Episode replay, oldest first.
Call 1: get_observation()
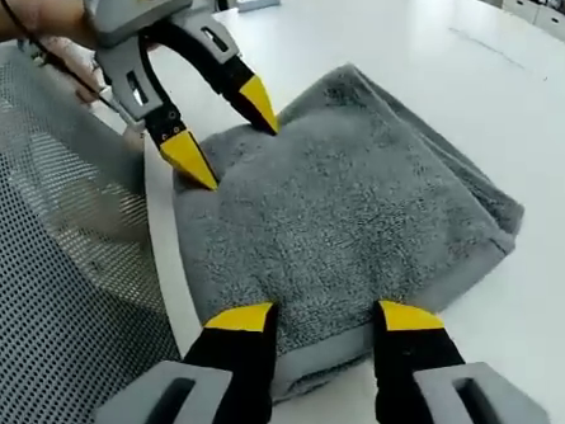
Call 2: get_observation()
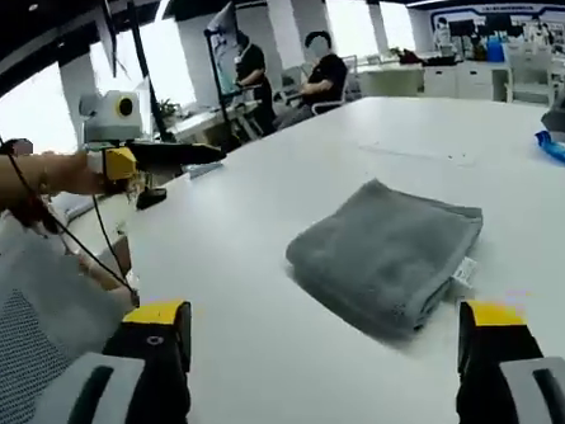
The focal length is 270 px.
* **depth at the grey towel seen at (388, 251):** 0.267 m.
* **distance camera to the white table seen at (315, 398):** 0.184 m.
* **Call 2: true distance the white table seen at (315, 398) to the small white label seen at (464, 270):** 0.183 m.
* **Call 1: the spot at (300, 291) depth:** 0.123 m.
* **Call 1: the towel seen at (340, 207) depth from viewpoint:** 0.138 m.
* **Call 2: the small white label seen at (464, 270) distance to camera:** 0.217 m.
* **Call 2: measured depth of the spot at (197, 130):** 2.236 m.
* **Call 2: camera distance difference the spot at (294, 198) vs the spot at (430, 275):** 0.271 m.
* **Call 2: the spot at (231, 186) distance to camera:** 0.638 m.
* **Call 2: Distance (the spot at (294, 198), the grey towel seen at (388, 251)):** 0.254 m.
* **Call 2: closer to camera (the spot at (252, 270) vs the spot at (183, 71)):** The spot at (252, 270).
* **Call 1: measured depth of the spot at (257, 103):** 0.184 m.
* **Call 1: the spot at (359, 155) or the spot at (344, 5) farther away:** The spot at (344, 5).
